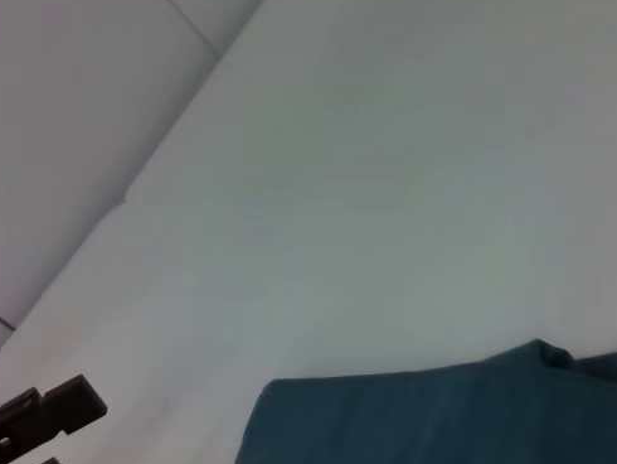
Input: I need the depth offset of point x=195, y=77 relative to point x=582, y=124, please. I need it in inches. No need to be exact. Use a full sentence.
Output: Point x=195, y=77 is more remote from the camera than point x=582, y=124 by 20 in.
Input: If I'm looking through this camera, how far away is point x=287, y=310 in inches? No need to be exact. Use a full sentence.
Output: The camera is separated from point x=287, y=310 by 18 in.
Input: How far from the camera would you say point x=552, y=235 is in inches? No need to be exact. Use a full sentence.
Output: The depth at point x=552, y=235 is 14 in.
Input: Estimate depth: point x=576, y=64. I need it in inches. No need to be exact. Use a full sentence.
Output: Measured from the camera, point x=576, y=64 is 17 in away.
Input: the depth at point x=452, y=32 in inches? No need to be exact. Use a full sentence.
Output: Point x=452, y=32 is at a depth of 22 in.
